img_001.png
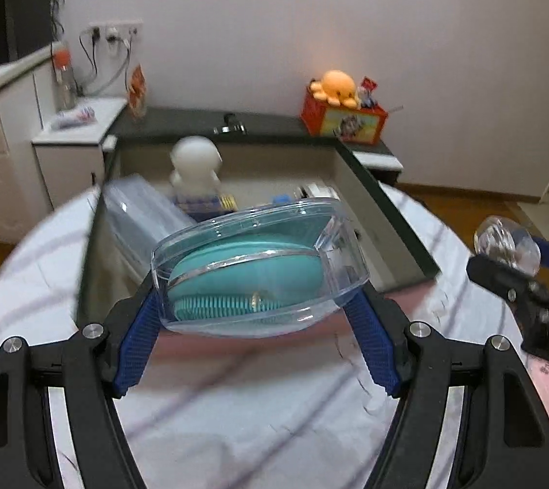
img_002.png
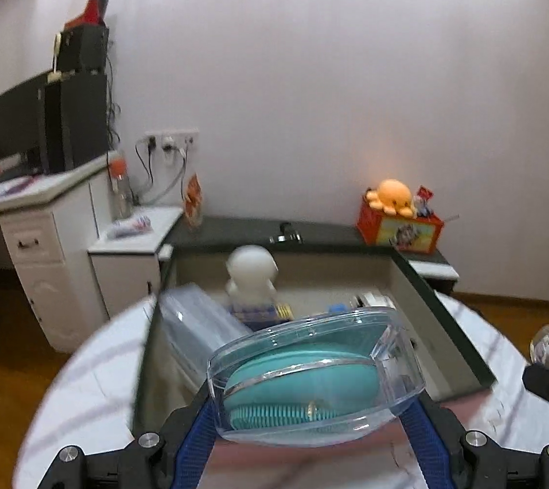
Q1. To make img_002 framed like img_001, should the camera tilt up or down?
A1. Down

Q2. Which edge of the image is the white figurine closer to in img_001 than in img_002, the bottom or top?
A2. Top

